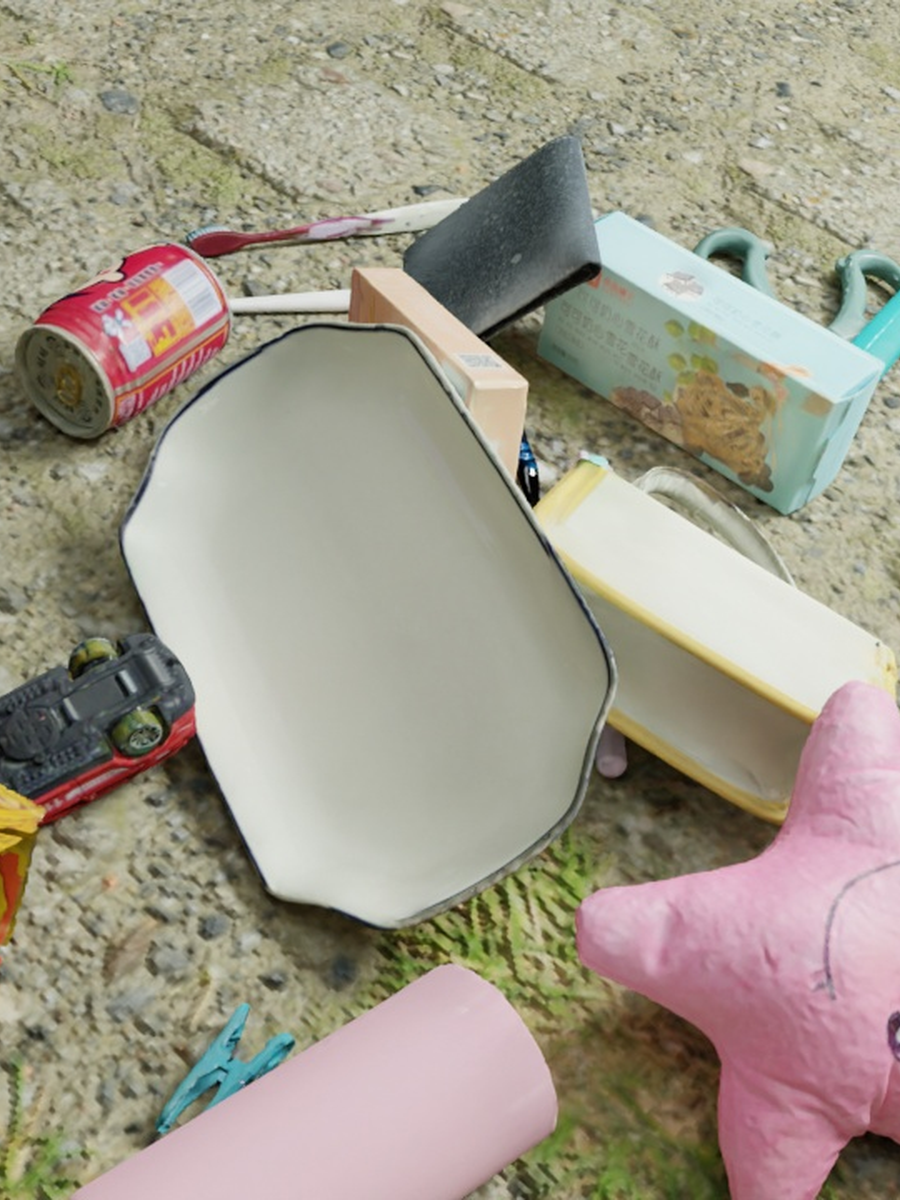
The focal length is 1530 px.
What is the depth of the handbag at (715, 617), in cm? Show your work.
Opposite edges: (558, 481), (893, 693)
Real size ≈ 17.2 cm
Apparent size = √((893 - 558)² + (693 - 481)²) = 396 px
Distance from the camera = focal length · real size / apparent size = 1530 · 17.2 / 396 = 66.5 cm
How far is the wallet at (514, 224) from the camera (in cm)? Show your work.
Opposite edges: (402, 269), (580, 143)
Real size ≈ 11.4 cm
Apparent size = √((580 - 402)² + (269 - 143)²) = 218 px
Distance from the camera = focal length · real size / apparent size = 1530 · 11.4 / 218 = 80.0 cm
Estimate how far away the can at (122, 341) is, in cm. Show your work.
Opposite edges: (32, 401), (217, 278)
Real size ≈ 11.0 cm
Apparent size = √((217 - 32)² + (401 - 278)²) = 222 px
Distance from the camera = focal length · real size / apparent size = 1530 · 11.0 / 222 = 75.8 cm
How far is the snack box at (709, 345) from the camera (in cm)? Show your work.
Opposite edges: (549, 301), (836, 476)
Real size ≈ 17.3 cm
Apparent size = √((836 - 549)² + (476 - 301)²) = 336 px
Distance from the camera = focal length · real size / apparent size = 1530 · 17.3 / 336 = 78.8 cm
